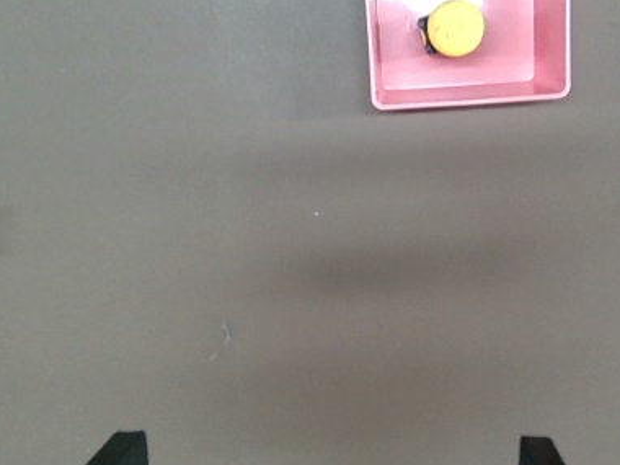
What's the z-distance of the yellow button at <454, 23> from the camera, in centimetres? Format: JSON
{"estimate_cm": 43.0}
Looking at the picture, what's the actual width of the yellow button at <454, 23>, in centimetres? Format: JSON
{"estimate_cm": 3.9}
